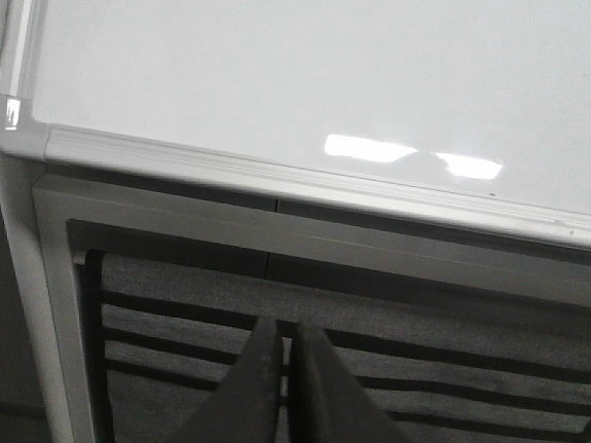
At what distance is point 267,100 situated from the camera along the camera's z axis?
0.873ft

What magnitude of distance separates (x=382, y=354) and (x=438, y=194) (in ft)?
0.51

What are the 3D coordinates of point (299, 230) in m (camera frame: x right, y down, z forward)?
(0.002, 0.005, 0.298)

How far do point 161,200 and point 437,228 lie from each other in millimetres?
159

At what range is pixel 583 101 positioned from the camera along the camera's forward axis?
26.6cm

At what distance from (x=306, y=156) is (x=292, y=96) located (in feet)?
0.11

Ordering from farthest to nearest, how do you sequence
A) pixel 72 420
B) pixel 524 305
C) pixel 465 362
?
pixel 72 420 → pixel 465 362 → pixel 524 305

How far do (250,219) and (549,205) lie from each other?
0.535 ft

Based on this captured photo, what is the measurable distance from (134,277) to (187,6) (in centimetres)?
19.0

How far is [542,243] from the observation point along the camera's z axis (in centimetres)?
27.6

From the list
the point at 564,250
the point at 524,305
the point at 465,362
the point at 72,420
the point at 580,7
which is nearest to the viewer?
the point at 580,7

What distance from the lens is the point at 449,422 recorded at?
0.42m

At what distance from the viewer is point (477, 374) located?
38.2 centimetres

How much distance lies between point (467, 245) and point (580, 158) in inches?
2.88

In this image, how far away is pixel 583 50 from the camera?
0.26m

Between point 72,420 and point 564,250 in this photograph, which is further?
point 72,420

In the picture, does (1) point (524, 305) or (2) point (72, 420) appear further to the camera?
(2) point (72, 420)

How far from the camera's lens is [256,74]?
264mm

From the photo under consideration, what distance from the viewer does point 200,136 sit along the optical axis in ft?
0.88

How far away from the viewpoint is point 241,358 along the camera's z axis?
91mm

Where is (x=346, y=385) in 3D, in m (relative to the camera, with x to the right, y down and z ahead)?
(0.008, 0.027, 0.084)

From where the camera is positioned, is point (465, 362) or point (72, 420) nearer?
point (465, 362)

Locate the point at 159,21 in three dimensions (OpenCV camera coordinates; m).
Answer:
(-0.070, -0.104, 0.261)
